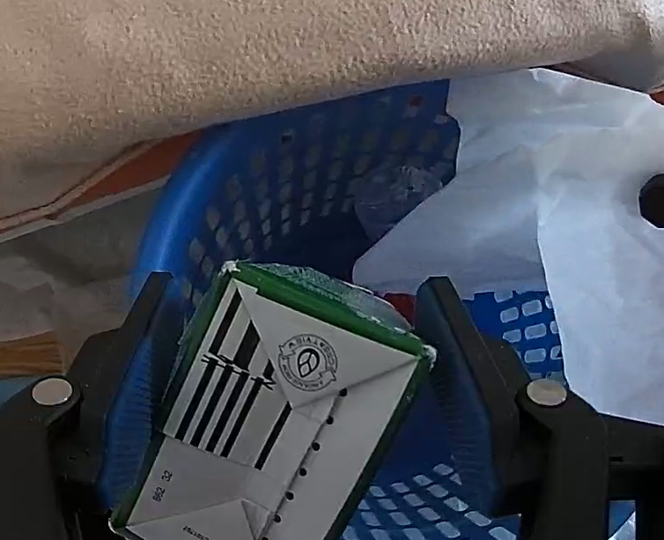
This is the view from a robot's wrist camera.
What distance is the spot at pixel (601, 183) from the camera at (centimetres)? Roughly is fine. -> The spot at pixel (601, 183) sits about 17 centimetres away.
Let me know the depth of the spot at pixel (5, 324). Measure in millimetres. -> I'd say 421 millimetres.
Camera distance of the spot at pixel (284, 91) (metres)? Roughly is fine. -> About 0.16 metres.
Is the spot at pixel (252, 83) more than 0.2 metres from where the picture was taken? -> No.
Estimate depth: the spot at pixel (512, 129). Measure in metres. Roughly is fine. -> The camera is 0.19 metres from the spot at pixel (512, 129).
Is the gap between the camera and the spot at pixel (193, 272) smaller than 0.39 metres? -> Yes.
